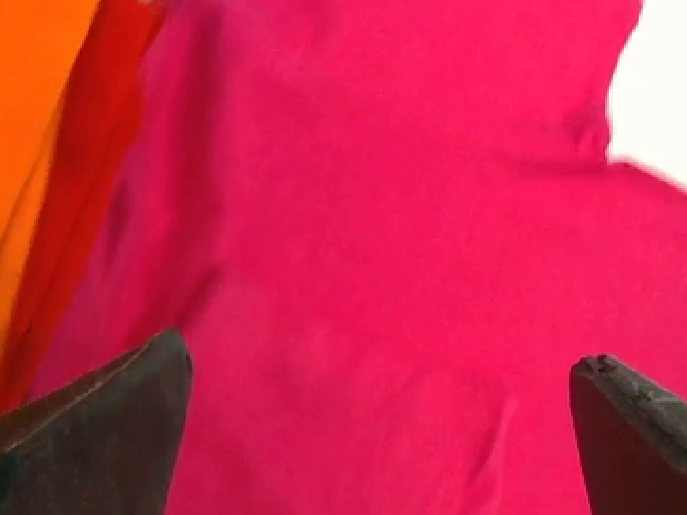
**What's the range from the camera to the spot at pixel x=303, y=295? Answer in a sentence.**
The spot at pixel x=303, y=295 is at a depth of 29.4 cm.

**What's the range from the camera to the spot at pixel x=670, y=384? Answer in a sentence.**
The spot at pixel x=670, y=384 is at a depth of 39.6 cm.

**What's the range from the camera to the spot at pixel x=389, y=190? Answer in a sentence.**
The spot at pixel x=389, y=190 is at a depth of 31.7 cm.

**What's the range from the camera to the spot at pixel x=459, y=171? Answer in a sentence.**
The spot at pixel x=459, y=171 is at a depth of 33.6 cm.

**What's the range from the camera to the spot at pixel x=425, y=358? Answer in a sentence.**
The spot at pixel x=425, y=358 is at a depth of 32.0 cm.

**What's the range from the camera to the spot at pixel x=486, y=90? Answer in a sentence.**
The spot at pixel x=486, y=90 is at a depth of 34.5 cm.

